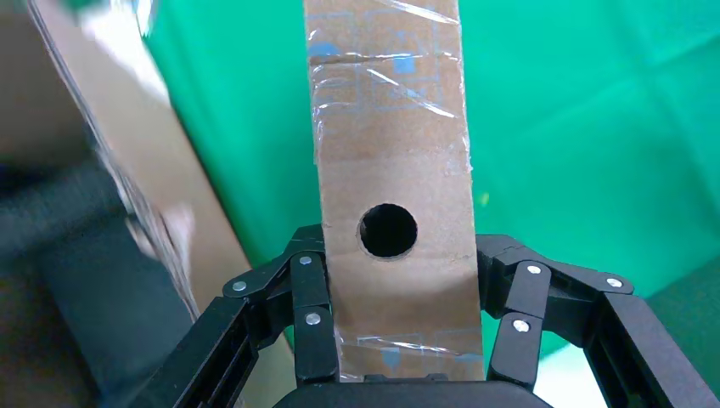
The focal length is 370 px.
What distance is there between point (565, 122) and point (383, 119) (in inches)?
10.38

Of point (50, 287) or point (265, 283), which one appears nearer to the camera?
point (265, 283)

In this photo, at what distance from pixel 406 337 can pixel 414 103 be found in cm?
7.7

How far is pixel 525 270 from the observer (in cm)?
11.4

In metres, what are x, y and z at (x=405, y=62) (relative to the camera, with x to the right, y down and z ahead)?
(0.014, -0.047, 0.120)

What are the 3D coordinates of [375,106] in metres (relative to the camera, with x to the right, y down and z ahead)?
(0.005, -0.033, 0.120)

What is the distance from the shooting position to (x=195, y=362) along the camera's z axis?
84 millimetres

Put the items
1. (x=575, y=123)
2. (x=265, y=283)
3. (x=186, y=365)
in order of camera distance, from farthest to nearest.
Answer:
(x=575, y=123) > (x=265, y=283) > (x=186, y=365)

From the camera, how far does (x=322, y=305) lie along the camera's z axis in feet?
0.33

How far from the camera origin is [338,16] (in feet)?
0.40

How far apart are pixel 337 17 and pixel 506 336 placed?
10.8 centimetres

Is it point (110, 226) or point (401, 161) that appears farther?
point (110, 226)

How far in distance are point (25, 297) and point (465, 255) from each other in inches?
18.74

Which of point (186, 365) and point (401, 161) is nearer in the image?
point (186, 365)

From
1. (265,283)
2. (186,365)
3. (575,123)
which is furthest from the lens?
(575,123)

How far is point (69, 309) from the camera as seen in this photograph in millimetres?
411

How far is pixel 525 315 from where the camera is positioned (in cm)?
9.4

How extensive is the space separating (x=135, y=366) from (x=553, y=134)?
0.51 metres

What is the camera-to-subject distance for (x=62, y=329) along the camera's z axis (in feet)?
1.33

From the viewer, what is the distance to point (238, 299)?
0.11 m

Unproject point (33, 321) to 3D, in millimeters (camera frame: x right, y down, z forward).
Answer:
(-346, 120, 387)

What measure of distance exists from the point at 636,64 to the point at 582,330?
30.9cm

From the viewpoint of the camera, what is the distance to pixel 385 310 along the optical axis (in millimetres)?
121
